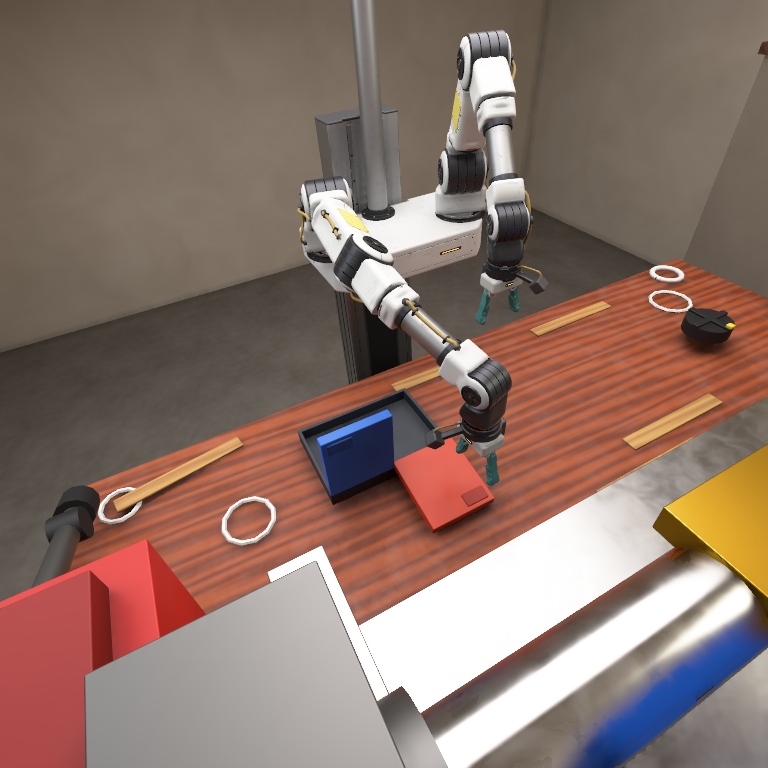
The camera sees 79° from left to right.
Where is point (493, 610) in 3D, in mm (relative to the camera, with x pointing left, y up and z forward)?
(-166, -343, 700)

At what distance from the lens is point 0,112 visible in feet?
7.158

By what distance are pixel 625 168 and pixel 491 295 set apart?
8.982ft

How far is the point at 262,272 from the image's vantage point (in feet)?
10.639

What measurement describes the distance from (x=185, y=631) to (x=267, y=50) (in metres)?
3.000

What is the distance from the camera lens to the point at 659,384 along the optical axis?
113.5 centimetres

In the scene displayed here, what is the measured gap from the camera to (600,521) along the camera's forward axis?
797 mm

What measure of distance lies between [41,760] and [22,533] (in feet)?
6.342

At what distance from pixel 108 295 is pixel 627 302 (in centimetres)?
286.5

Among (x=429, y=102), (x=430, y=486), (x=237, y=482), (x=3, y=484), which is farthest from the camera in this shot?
(x=429, y=102)

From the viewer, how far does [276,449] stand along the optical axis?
1.059 meters

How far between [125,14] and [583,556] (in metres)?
2.923

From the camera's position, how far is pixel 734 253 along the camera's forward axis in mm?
2253

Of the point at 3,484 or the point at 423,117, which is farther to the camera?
the point at 423,117

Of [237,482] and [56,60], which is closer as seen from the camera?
[237,482]

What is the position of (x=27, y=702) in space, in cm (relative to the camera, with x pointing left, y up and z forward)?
(27.5, -24.6, 35.7)

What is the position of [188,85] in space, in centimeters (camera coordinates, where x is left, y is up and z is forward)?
(103.5, 158.0, 244.8)

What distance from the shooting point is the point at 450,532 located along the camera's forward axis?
87.7 cm

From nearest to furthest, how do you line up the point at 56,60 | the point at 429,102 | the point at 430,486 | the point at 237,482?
the point at 430,486 < the point at 237,482 < the point at 56,60 < the point at 429,102

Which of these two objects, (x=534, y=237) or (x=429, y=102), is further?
(x=534, y=237)

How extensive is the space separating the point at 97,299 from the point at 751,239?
3.555m

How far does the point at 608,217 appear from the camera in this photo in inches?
126.95

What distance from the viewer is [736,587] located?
430 millimetres
